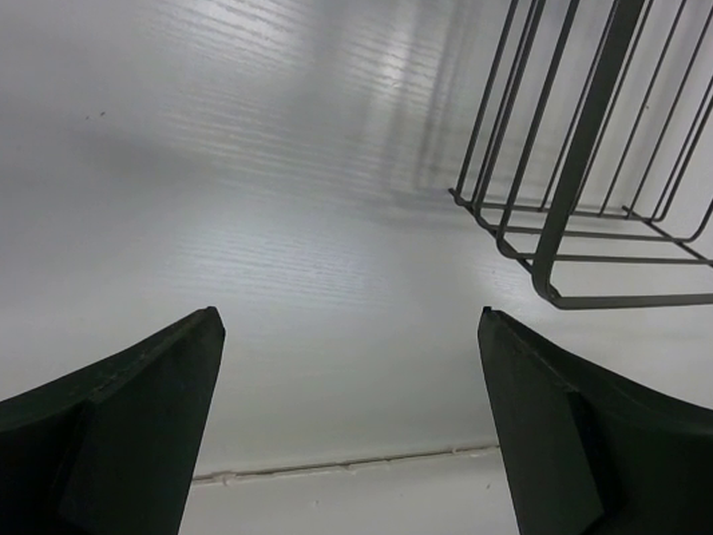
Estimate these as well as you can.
> What is the depth value of the spot at [559, 416] (mm)? Roughly is fine. Answer in JSON.
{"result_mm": 85}
> Which has the larger depth value, the spot at [553, 228] or the spot at [19, 503]? Answer in JSON.
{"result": "spot at [553, 228]"}
> Going by depth from the camera, is the spot at [174, 396] the nearer one relative to the spot at [420, 260]? Answer in JSON.
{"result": true}
> Does the spot at [217, 199] appear closer to the camera than the spot at [621, 397] in this picture? Answer in JSON.
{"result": false}
> Quick check: how far is the spot at [621, 397] from the spot at [559, 416] (mm)? Roughly is fine. Answer in JSON.
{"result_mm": 10}
> Find the real distance, not the image one, between the spot at [217, 199] and the spot at [553, 228]. Measure in mm. Roughly is fine. Answer in JSON.
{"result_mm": 158}
